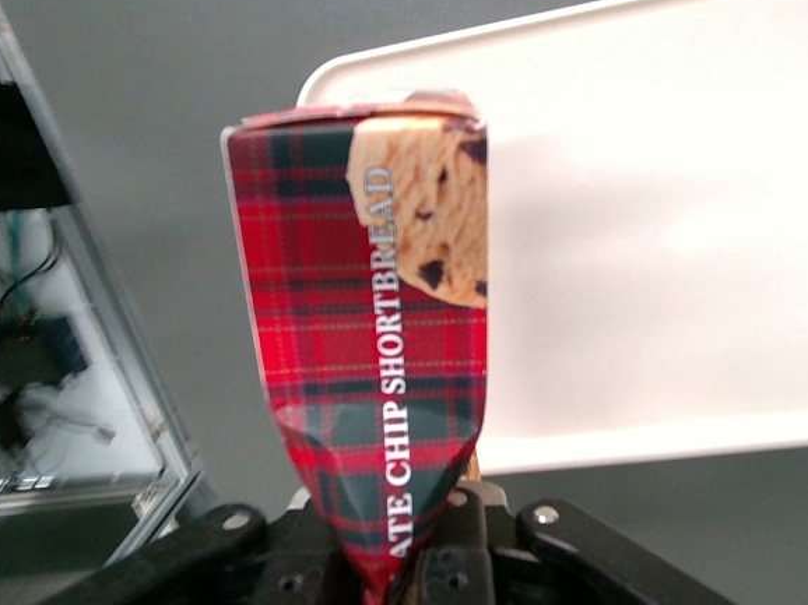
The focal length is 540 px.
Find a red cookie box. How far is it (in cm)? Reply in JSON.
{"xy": [375, 354], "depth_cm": 8.3}
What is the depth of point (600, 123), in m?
0.293
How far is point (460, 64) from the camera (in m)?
0.292
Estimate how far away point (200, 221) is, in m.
0.344
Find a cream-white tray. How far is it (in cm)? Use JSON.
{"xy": [688, 214], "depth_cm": 30.5}
